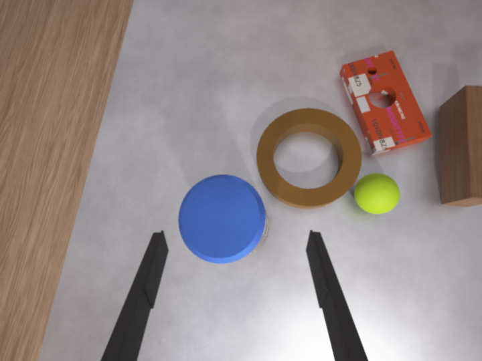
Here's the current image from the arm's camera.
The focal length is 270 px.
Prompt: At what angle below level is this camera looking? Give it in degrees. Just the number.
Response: 75

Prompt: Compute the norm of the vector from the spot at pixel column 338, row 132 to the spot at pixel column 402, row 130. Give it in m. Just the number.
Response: 0.069

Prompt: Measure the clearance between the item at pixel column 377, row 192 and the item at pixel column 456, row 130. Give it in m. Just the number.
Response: 0.052

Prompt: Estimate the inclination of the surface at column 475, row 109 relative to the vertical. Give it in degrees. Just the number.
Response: 90

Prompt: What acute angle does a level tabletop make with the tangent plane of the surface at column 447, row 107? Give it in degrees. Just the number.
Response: 90

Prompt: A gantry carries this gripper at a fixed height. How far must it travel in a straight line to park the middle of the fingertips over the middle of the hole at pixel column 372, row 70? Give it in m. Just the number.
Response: 0.240

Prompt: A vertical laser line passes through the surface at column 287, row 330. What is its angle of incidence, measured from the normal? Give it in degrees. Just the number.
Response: 0

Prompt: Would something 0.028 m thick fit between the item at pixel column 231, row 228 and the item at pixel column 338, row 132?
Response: nope

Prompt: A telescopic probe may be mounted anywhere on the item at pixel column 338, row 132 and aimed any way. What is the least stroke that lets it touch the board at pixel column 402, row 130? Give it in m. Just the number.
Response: 0.017

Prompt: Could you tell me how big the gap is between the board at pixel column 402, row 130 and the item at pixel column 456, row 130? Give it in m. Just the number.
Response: 0.017

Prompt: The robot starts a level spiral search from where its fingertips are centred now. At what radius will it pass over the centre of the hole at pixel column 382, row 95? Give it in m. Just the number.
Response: 0.218

